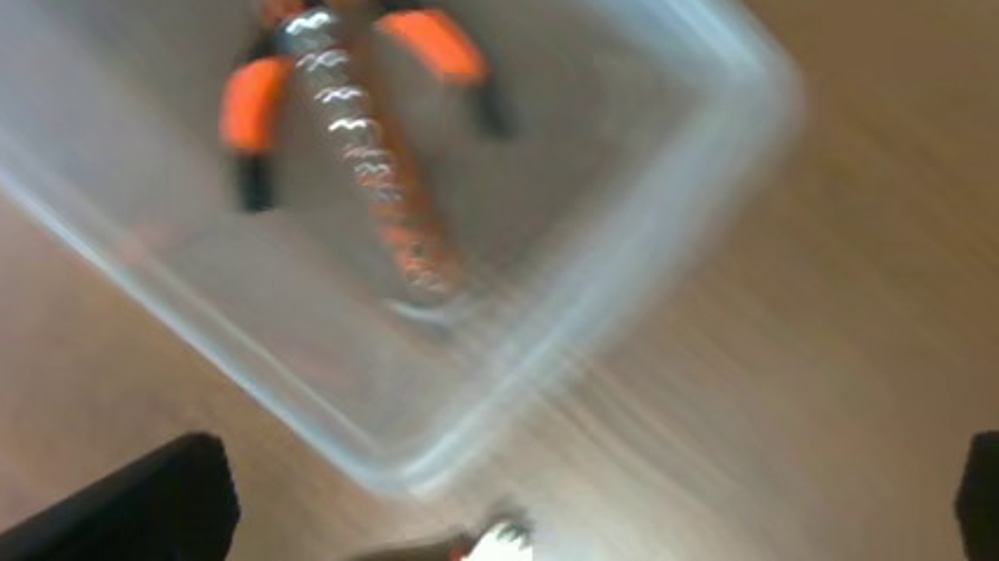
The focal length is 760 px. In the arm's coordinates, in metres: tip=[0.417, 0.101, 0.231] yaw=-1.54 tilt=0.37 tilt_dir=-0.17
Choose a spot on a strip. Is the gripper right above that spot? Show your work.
Strip: pixel (385, 181)
Spot straight below the gripper: (547, 233)
Offset right in the image ≈ -0.070 m
Offset up in the image ≈ 0.023 m
Image right, in the arm's axes = (cos(yaw), sin(yaw)) = (cos(-1.54), sin(-1.54)) = (0.031, -1.000)
Image up, in the arm's axes = (-sin(yaw), cos(yaw)) = (1.000, 0.031)
Move = offset right * image right + offset up * image up = -0.070 * (0.031, -1.000) + 0.023 * (1.000, 0.031) = (0.021, 0.071) m
New position = tip + move = (0.417, 0.101) + (0.021, 0.071) = (0.438, 0.172) m
Length of the move = sqrt(0.021^2 + 0.071^2) = 0.074 m
Lined up (within 0.02 m)? 0.074 >= 0.02, so no
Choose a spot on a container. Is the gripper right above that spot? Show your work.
Container: pixel (617, 219)
Spot straight below the gripper: (547, 233)
Offset right in the image ≈ 0.030 m
Offset up in the image ≈ 0.006 m
Image right, in the arm's axes = (cos(yaw), sin(yaw)) = (cos(-1.54), sin(-1.54)) = (0.031, -1.000)
Image up, in the arm's axes = (-sin(yaw), cos(yaw)) = (1.000, 0.031)
Move = offset right * image right + offset up * image up = 0.030 * (0.031, -1.000) + 0.006 * (1.000, 0.031) = (0.007, -0.030) m
New position = tip + move = (0.417, 0.101) + (0.007, -0.030) = (0.424, 0.071) m
Length of the move = sqrt(0.007^2 + (-0.030)^2) = 0.031 m
Lined up (within 0.02 m)? 0.031 >= 0.02, so no
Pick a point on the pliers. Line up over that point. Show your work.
Pliers: pixel (254, 104)
Spot straight below the gripper: (547, 233)
Offset right in the image ≈ -0.123 m
Offset up in the image ≈ 0.056 m
Image right, in the arm's axes = (cos(yaw), sin(yaw)) = (cos(-1.54), sin(-1.54)) = (0.031, -1.000)
Image up, in the arm's axes = (-sin(yaw), cos(yaw)) = (1.000, 0.031)
Move = offset right * image right + offset up * image up = -0.123 * (0.031, -1.000) + 0.056 * (1.000, 0.031) = (0.052, 0.125) m
New position = tip + move = (0.417, 0.101) + (0.052, 0.125) = (0.469, 0.226) m
Length of the move = sqrt(0.052^2 + 0.125^2) = 0.135 m
Already lined up (within 0.02 m)? 0.135 >= 0.02, so no
